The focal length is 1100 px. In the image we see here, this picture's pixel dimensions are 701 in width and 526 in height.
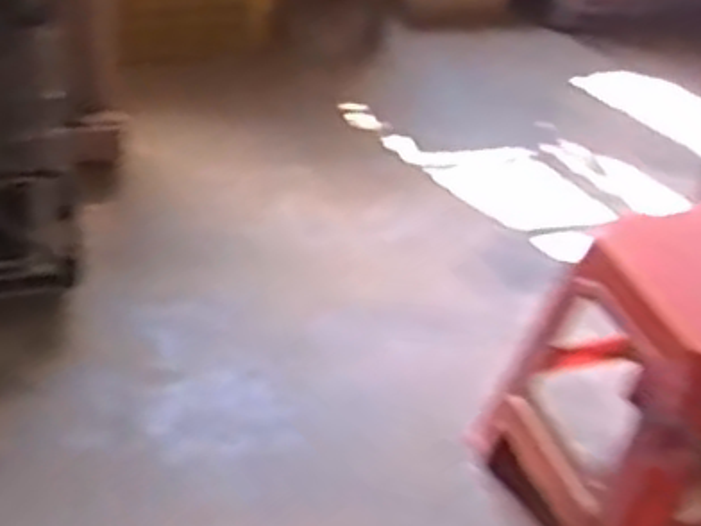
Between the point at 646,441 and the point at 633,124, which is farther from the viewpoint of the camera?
the point at 633,124

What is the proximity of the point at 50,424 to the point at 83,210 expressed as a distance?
39.4cm

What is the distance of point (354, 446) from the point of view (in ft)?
5.656

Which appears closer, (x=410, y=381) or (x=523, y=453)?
(x=523, y=453)

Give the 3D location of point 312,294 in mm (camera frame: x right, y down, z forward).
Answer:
(-71, 56, 1999)

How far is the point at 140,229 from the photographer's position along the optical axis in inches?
75.35

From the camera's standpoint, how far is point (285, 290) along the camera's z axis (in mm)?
1988

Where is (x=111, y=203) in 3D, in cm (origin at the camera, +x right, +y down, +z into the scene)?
(-42.1, -10.6, 191.5)

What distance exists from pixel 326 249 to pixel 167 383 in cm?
47.4

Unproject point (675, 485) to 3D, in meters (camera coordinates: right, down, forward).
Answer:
(0.400, 0.278, 1.437)

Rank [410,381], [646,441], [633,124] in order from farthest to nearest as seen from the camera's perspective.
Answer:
[633,124], [410,381], [646,441]

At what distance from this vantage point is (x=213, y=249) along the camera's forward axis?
6.445ft

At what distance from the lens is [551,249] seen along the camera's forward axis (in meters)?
2.197

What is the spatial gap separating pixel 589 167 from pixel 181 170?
850 millimetres

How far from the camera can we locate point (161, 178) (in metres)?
2.035

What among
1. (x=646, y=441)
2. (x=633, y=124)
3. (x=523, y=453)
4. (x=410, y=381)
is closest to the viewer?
(x=646, y=441)

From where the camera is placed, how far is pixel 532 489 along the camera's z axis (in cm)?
165.2

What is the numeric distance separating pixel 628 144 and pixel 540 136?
1.055 feet

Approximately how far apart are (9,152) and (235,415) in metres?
0.567

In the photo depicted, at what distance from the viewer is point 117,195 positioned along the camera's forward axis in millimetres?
1937

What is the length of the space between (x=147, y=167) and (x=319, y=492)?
0.727 m

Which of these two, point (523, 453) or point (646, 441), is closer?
point (646, 441)

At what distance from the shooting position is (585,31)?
271.4cm
